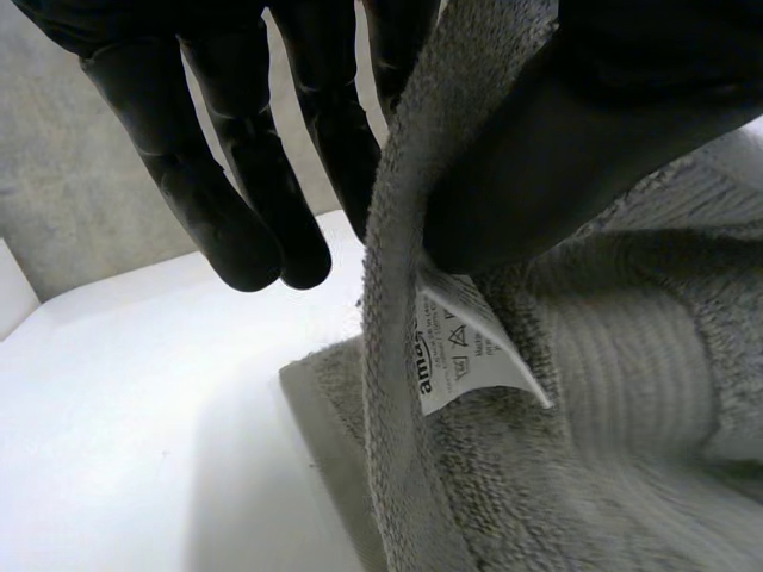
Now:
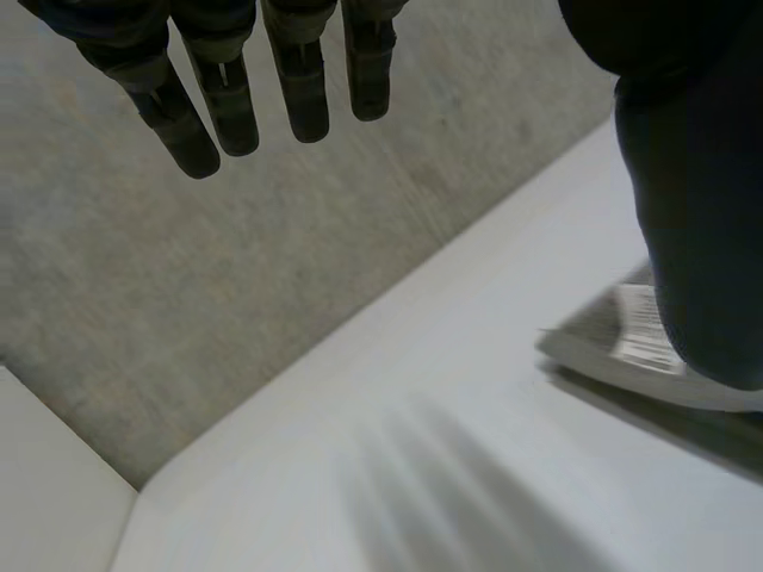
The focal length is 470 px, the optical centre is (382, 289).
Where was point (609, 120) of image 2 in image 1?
hidden
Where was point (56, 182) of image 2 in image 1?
out of view
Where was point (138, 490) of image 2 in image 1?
[42, 302]
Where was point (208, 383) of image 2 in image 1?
[149, 223]
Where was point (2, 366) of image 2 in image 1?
out of view
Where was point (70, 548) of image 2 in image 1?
out of view
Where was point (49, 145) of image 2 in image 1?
out of view
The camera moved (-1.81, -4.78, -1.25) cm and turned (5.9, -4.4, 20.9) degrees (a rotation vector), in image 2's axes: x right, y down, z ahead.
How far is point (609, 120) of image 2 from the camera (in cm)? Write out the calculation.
In image 1: hidden, so can't triangulate
Depth ≈ 77.5 cm
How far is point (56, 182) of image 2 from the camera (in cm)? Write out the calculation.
In image 1: out of view, so can't triangulate
Depth ≈ 57.3 cm
